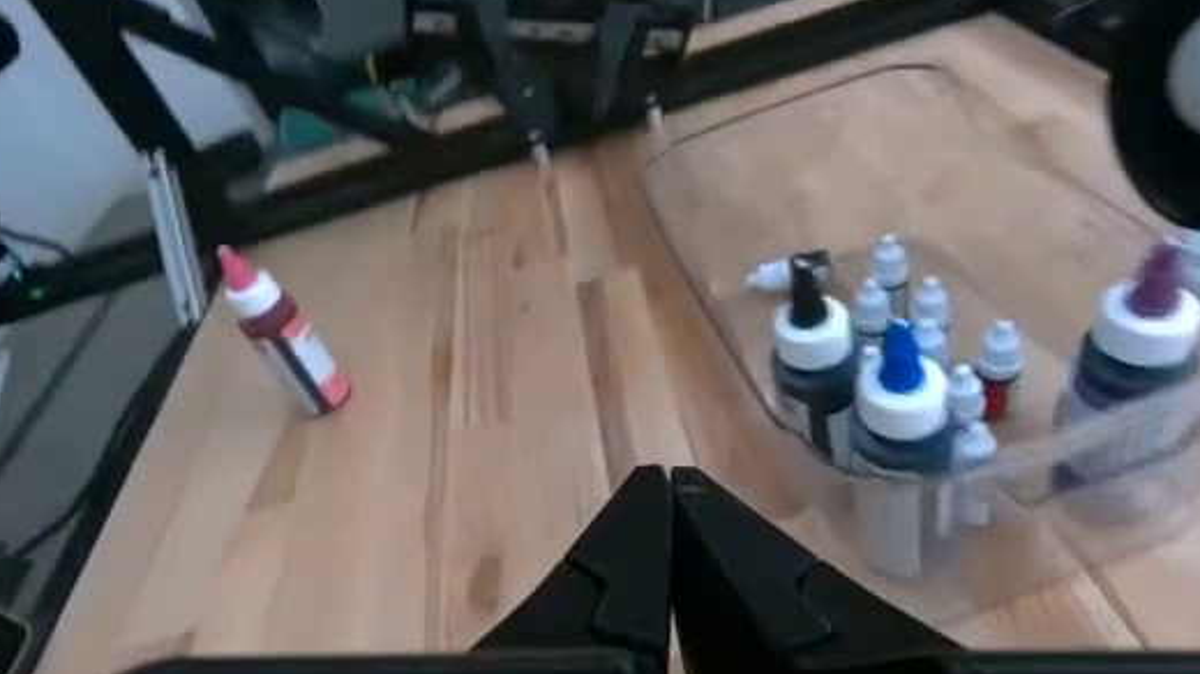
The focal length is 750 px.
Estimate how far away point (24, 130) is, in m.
2.65
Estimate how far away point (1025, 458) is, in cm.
21.3
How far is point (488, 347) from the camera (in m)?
0.49
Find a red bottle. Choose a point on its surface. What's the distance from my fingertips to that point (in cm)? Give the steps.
Where the fingertips would meet: pixel (676, 495), depth ≈ 10.9 cm
Red bottle: pixel (275, 326), depth ≈ 43.7 cm
Ahead = object depth - fingertip depth = 43.7 - 10.9 = 32.8 cm
Right of the fingertips ≈ -20.2 cm
Down from the fingertips ≈ -4.2 cm
Straight-line distance = sqrt(ahead^2 + right^2 + down^2) = sqrt(32.8^2 + (-20.2)^2 + (-4.2)^2) = 38.7 cm
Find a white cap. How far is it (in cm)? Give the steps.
Location: (998, 365)
Edges: (995, 380), (1012, 323)
Apparent span = sqrt((1012 - 995)^2 + (380 - 323)^2) = 59 px
Actual span ≈ 2.5 cm
Distance from the camera = focal length * actual span / apparent span = 750 * 2.5 / 59 = 31.8 cm
